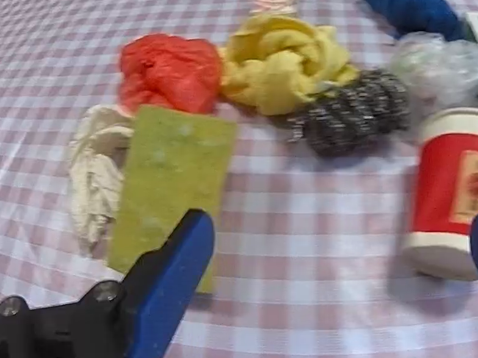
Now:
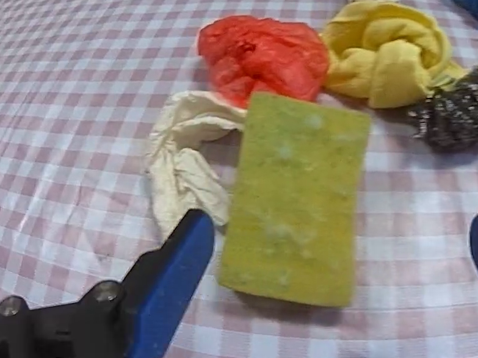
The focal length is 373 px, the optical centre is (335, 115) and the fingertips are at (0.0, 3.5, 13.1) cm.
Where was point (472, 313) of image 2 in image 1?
[336, 310]
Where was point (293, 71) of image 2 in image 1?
[185, 84]
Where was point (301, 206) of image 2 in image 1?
[169, 202]
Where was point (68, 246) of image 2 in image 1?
[11, 237]
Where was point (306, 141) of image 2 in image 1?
[178, 146]
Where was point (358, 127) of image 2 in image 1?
[223, 133]
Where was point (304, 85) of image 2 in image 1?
[195, 96]
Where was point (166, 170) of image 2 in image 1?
[81, 173]
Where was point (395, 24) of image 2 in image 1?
[281, 35]
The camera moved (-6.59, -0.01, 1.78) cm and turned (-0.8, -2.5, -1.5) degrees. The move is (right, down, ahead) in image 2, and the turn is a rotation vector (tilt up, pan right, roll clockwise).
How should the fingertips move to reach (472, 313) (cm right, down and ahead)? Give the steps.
Same point in image 1: (336, 310)
Lens distortion: too large to triangulate
Depth by eye ≈ 16.6 cm
Right of the camera ≈ 7.2 cm
Down from the camera ≈ 10.4 cm
From the fingertips = (right, down, depth) - fingertips = (7.2, 10.4, 16.6) - (0.0, 3.5, 13.1) = (7.2, 6.9, 3.5) cm
Between the fingers? no
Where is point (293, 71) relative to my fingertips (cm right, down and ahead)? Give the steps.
Same point in image 1: (185, 84)
Lens distortion: too large to triangulate
Depth by eye ≈ 22.4 cm
Right of the camera = (x - centre x) · depth / focal length = (293 - 335) · 22.4 / 373 = -2.5 cm
Down from the camera = (y - centre y) · depth / focal length = (71 - 115) · 22.4 / 373 = -2.6 cm
From the fingertips = (right, down, depth) - fingertips = (-2.5, -2.6, 22.4) - (0.0, 3.5, 13.1) = (-2.5, -6.1, 9.3) cm
Between the fingers? no
